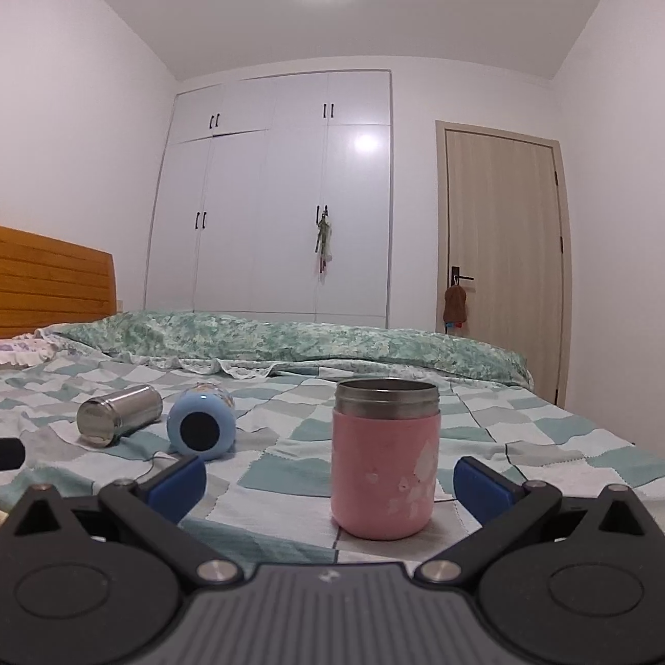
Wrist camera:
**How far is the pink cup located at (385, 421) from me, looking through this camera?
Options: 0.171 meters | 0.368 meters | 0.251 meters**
0.251 meters

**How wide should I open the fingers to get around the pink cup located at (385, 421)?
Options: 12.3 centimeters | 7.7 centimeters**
7.7 centimeters

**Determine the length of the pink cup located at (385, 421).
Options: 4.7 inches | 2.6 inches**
4.7 inches

